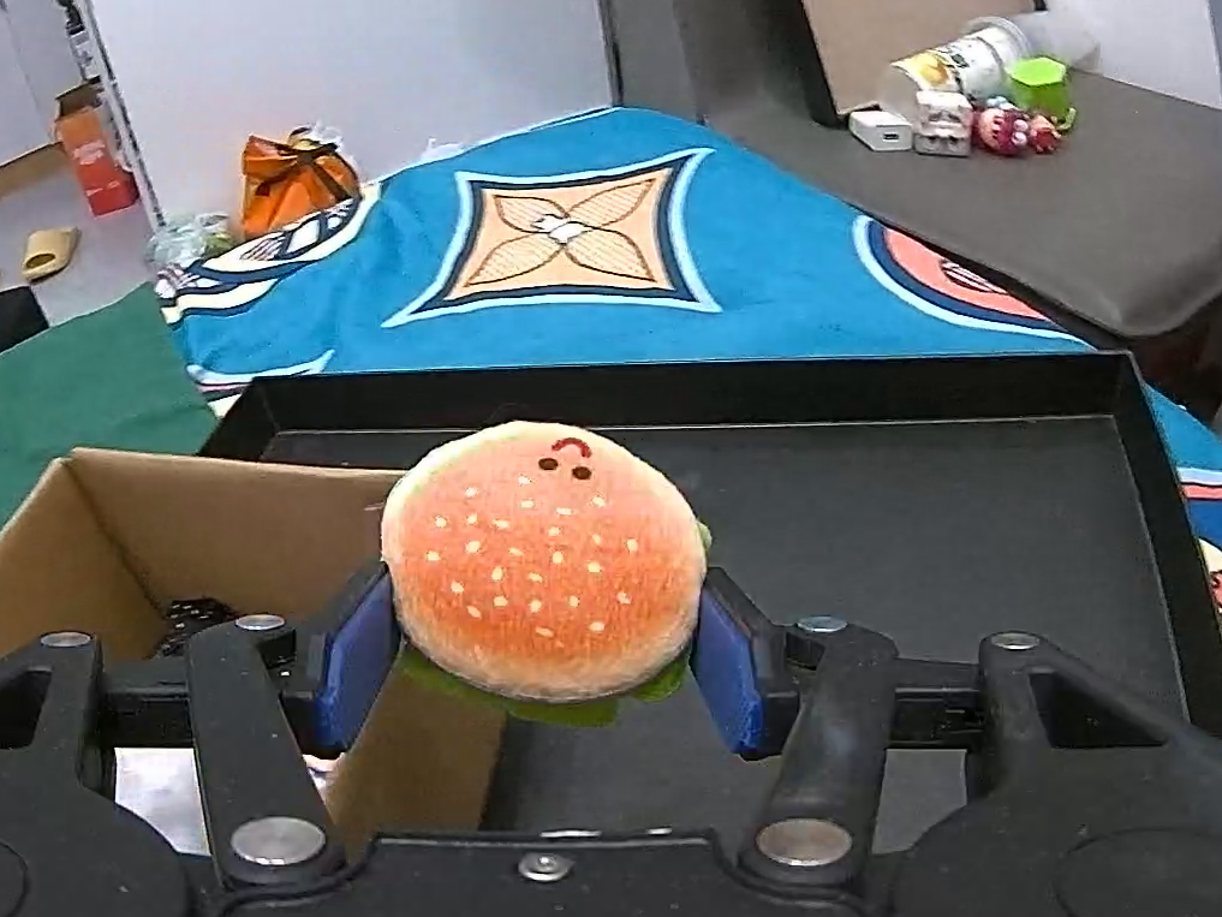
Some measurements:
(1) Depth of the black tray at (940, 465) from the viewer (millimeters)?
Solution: About 321 mm.
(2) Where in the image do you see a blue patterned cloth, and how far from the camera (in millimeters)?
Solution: (591, 237), 524 mm
